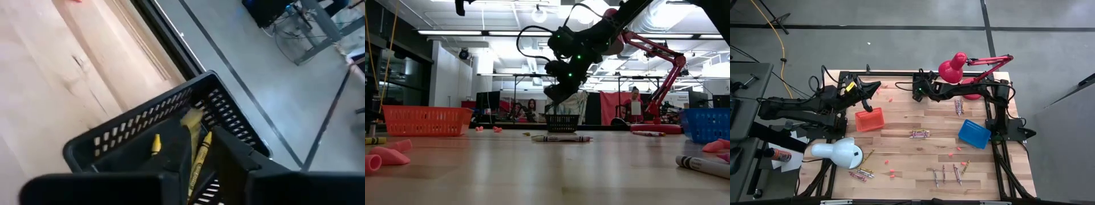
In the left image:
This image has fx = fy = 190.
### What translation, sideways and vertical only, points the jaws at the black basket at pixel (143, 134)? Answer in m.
0.054 m left and 0.040 m down in the gripper's frame.

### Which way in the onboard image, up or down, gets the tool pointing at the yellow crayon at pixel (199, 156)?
Shift down, then it points at the yellow crayon at pixel (199, 156).

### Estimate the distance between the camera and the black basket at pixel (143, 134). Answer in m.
I'd say 0.187 m.

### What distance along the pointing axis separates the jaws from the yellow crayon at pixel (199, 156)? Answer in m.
About 0.072 m, forward only.

